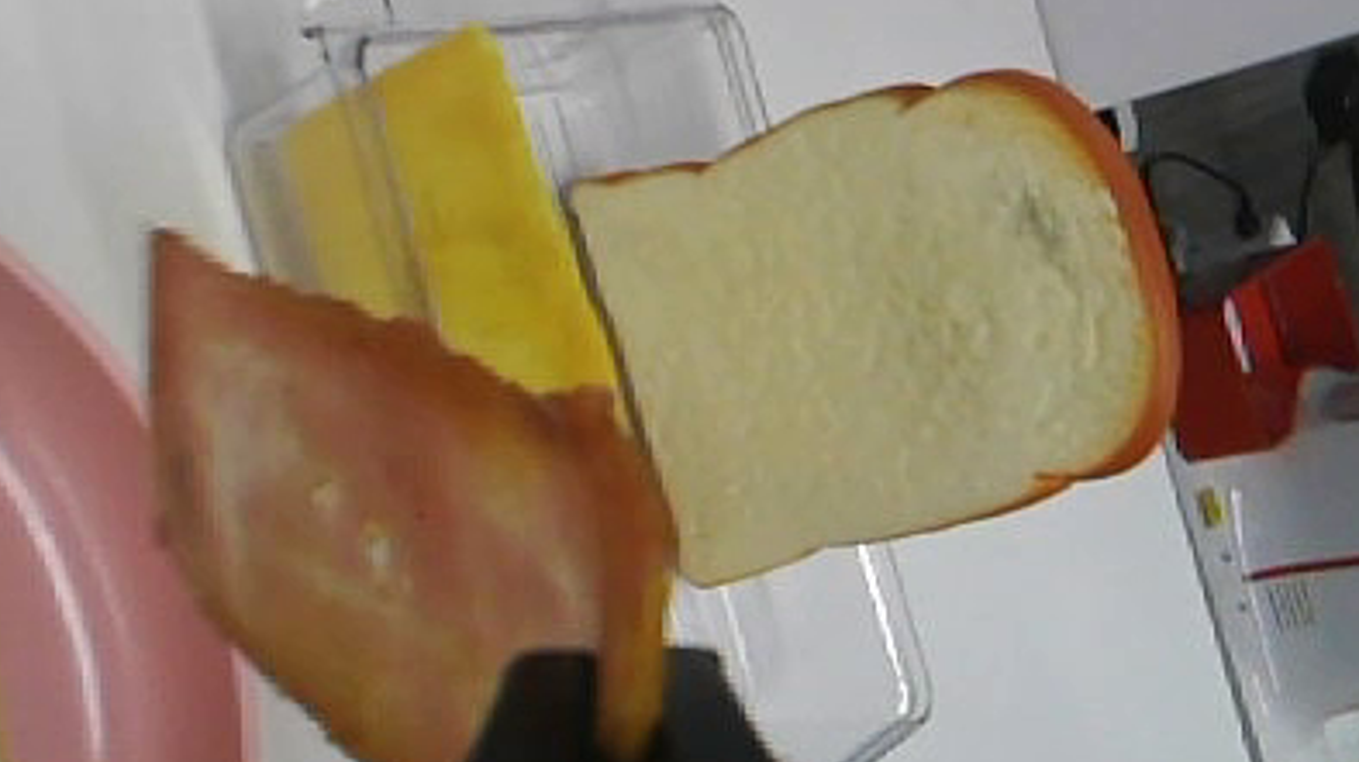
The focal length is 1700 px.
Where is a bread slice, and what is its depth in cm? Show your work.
Position in the image: (895, 315)
Edges: (633, 396), (1157, 232)
Apparent span = sqrt((1157 - 633)^2 + (396 - 232)^2) = 549 px
Physical span: about 13.0 cm
Distance = focal length * physical span / apparent span = 1700 * 13.0 / 549 = 40.3 cm
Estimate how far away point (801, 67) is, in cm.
53.3
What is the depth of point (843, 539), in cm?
40.0
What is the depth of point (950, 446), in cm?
38.1
